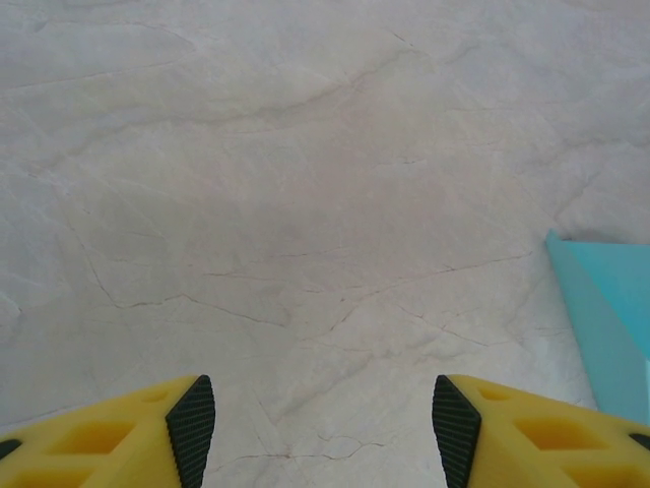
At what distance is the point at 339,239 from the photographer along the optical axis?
25.1 cm

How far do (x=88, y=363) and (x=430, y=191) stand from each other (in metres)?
0.230

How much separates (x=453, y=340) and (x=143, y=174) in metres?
0.215

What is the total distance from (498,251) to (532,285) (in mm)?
31

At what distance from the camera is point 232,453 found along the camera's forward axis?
0.202 m

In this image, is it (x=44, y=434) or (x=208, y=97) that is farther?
(x=208, y=97)

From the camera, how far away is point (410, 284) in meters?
0.249

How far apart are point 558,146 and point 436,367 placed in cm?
20.2

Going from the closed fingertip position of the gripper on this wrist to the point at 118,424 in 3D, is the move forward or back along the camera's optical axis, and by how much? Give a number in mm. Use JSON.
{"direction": "back", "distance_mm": 23}

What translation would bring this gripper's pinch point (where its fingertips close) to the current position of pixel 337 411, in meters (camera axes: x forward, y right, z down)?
(0.124, 0.009, 0.055)

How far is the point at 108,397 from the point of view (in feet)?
0.661

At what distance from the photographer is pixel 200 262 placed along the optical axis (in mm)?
232

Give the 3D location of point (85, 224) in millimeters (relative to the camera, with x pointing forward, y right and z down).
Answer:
(229, -135, -12)

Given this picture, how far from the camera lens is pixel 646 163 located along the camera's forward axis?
31.5 centimetres

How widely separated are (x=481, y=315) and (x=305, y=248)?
0.118 m

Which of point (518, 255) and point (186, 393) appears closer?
point (186, 393)

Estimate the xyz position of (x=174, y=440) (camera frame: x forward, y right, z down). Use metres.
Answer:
(0.071, -0.026, 0.035)

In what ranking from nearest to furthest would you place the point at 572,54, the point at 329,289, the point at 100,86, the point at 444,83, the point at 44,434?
the point at 44,434 < the point at 329,289 < the point at 100,86 < the point at 444,83 < the point at 572,54

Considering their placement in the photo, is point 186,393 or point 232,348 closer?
point 186,393

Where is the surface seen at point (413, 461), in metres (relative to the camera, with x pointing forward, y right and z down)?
(0.215, 0.051, 0.117)

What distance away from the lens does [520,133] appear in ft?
0.999

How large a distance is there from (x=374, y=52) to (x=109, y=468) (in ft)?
1.047

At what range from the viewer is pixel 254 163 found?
10.22 inches

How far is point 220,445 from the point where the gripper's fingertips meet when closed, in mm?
138

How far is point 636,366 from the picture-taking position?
221 millimetres

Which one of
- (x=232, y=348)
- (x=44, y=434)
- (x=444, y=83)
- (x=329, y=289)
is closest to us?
(x=44, y=434)

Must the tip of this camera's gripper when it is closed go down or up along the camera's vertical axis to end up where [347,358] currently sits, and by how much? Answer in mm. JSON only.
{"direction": "down", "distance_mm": 29}
